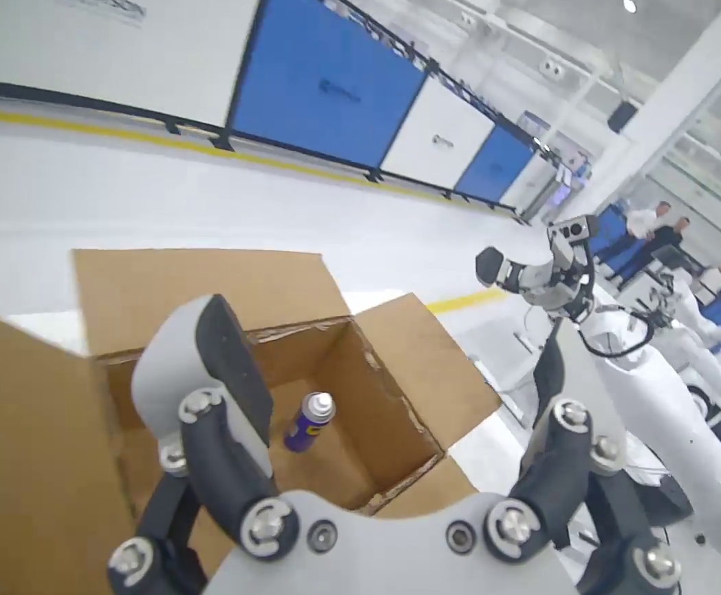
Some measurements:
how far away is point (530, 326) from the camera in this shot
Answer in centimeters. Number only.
264.9

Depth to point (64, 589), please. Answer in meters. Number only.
0.147

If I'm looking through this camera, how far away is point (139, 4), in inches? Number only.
62.4

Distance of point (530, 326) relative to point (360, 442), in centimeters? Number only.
257.9

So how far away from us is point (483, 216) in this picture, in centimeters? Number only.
421.6

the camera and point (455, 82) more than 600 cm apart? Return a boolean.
false

